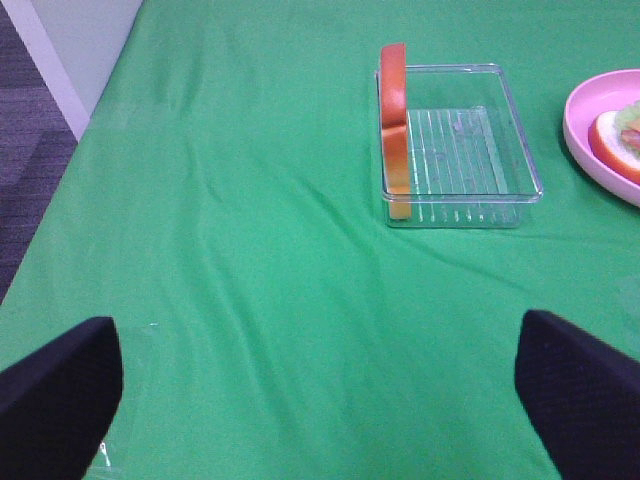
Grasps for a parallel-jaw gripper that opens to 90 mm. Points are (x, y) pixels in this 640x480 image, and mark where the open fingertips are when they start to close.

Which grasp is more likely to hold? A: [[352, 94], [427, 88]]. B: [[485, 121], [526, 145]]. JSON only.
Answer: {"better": "A", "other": "slips"}

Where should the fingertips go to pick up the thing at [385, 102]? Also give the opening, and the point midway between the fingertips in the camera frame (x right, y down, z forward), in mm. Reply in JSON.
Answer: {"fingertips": [[365, 105], [416, 102]], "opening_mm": 42, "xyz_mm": [60, -95, 411]}

